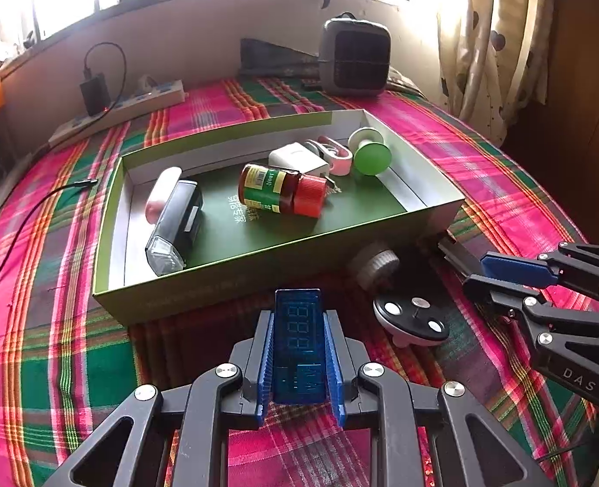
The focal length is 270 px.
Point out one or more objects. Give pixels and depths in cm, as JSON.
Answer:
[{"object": "charger", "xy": [296, 158], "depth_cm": 20.3}, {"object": "disc", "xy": [411, 319], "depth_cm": 12.2}, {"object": "box", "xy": [278, 253], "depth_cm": 13.1}, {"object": "bottle", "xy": [280, 189], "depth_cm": 16.9}, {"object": "knob", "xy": [375, 264], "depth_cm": 13.9}]

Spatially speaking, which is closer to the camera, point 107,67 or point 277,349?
point 277,349

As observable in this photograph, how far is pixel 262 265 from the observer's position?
0.133 meters

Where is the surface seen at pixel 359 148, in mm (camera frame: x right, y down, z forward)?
(50, -78, 208)

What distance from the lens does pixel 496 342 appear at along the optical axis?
13.1 centimetres

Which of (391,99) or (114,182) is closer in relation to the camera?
(114,182)

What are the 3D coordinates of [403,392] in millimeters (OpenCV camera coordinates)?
(31, 44, 66)

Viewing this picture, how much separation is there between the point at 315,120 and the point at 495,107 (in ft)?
1.801

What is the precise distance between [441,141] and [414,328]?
290mm

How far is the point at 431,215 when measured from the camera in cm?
16.2

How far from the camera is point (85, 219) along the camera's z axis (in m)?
0.186

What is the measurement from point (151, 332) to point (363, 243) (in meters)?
0.134

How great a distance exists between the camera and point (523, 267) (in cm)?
12.7

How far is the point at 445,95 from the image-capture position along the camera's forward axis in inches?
18.90

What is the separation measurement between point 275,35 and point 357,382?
579 millimetres

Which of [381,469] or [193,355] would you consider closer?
[381,469]

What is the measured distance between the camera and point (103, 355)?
117 millimetres

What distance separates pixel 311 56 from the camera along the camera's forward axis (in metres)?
0.425
